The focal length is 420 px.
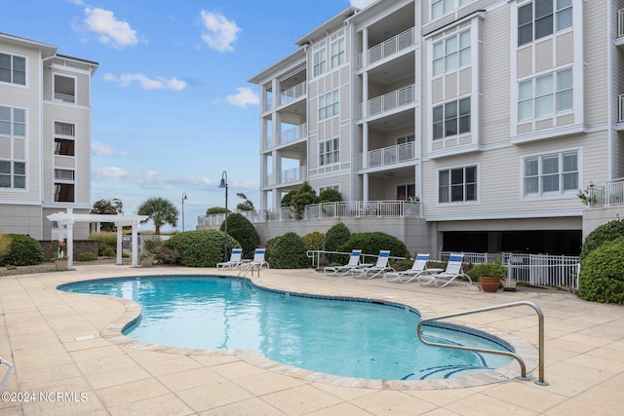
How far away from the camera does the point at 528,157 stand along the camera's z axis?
17.1 meters

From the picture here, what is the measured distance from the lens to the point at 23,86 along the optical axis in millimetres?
25516

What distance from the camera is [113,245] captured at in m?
27.6

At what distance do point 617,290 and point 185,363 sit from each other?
383 inches

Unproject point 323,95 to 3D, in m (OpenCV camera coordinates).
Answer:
(0.72, -7.16, 26.92)

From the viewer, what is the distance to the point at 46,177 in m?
27.1

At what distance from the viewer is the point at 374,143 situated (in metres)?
26.1

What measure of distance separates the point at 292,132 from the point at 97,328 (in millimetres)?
24126

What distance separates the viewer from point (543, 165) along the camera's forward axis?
1659 cm

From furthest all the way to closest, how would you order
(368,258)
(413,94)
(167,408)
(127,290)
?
1. (413,94)
2. (368,258)
3. (127,290)
4. (167,408)

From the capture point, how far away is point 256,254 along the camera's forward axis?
19172mm

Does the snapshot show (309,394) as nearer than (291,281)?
Yes

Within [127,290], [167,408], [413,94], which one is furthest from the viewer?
[413,94]

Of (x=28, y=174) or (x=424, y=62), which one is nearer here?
(x=424, y=62)

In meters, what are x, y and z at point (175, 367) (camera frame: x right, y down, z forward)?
(-1.70, 1.99, 5.26)

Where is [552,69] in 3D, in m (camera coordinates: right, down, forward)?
(9.06, -5.22, 15.90)

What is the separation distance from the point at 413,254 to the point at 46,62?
85.8ft

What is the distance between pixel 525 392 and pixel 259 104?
31686mm

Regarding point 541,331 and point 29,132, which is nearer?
point 541,331

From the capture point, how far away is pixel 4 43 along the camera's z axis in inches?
974

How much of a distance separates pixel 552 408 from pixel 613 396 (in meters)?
0.88

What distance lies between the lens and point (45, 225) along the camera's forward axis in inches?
1048

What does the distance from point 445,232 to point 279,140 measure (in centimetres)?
1428
